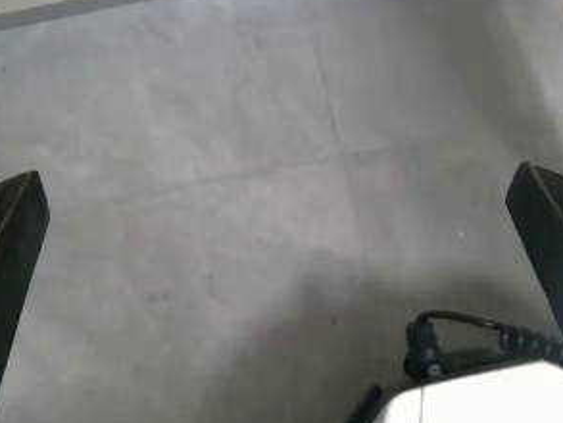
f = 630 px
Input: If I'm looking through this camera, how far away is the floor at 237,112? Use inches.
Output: Depth: 32.2 inches.
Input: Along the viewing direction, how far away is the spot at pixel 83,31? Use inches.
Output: It's about 32.2 inches away.
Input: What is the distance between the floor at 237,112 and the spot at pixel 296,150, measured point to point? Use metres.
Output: About 0.093 metres, straight-line.
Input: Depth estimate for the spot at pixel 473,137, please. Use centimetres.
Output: Maybe 83.4 centimetres.
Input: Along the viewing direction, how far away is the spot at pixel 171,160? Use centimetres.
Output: 80.3 centimetres, roughly.
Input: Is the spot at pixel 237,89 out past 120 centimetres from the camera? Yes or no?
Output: no
